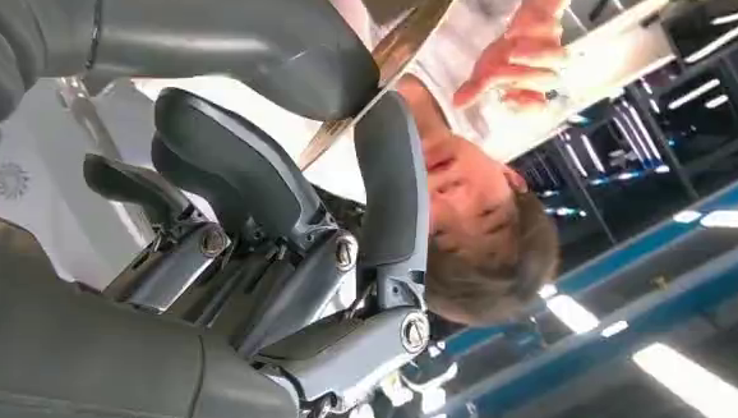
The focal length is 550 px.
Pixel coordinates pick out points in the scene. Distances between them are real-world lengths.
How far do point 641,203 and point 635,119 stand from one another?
2.989 feet

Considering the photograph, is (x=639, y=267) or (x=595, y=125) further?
(x=595, y=125)

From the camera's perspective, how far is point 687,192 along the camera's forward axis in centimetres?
565.0

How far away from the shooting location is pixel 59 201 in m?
1.380

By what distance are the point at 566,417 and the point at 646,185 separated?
3216 mm

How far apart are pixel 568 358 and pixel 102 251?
3.188m

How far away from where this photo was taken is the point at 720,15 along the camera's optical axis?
2.628 meters

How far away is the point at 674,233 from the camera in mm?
4120

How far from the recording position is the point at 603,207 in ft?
19.373

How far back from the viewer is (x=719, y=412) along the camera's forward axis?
2.469 m

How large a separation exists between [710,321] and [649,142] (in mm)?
2839

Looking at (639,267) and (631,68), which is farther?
(639,267)

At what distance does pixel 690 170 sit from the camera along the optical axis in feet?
18.557

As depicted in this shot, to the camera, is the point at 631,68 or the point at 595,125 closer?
the point at 631,68

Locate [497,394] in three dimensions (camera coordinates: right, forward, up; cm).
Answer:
(89.3, 380.7, -128.9)

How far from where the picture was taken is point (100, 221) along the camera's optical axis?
1.446 metres

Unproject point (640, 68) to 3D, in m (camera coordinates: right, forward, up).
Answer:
(1.361, 2.745, 0.705)

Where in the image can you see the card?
(410, 27)
